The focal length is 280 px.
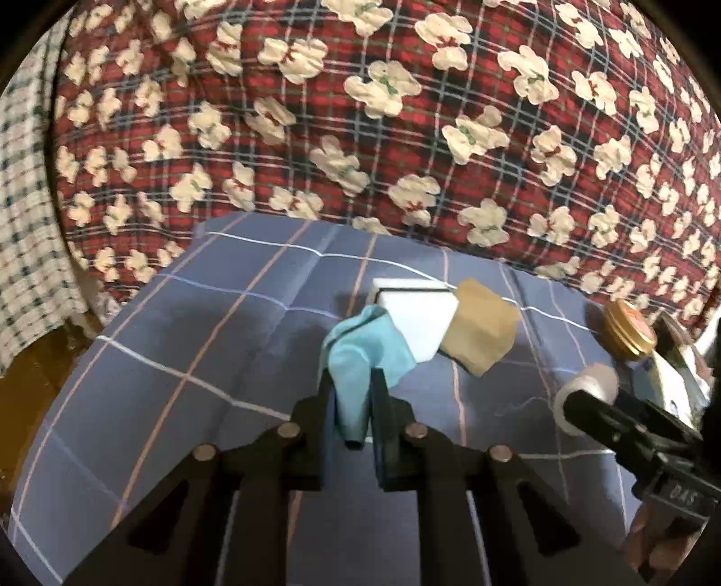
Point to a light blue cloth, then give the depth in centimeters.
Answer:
(365, 351), 12.0 centimeters

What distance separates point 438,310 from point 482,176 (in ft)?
0.658

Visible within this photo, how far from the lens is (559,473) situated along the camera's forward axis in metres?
0.129

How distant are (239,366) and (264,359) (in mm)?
18

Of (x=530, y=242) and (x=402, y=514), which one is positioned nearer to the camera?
(x=402, y=514)

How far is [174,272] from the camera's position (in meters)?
0.232

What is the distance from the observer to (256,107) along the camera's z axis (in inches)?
9.80

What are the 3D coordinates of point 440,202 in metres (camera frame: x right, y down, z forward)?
(0.105, -0.127, 0.300)

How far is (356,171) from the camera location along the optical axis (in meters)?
0.295

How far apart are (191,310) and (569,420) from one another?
10.53 inches

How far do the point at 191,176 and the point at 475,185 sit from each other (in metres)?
0.401

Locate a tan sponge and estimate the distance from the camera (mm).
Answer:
(482,333), 187 mm

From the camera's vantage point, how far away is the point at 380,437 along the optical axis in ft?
0.247

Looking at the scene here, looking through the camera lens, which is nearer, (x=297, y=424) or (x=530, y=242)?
(x=297, y=424)

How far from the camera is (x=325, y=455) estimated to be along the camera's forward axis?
6.9 centimetres

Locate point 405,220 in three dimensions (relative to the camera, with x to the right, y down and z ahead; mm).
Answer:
(67, -112, 335)

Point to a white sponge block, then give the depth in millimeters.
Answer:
[417, 320], 169 millimeters

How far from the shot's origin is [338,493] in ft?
0.393

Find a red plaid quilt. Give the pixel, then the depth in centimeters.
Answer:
(360, 112), 23.6 centimeters

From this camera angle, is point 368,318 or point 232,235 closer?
point 368,318

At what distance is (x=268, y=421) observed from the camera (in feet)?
0.472
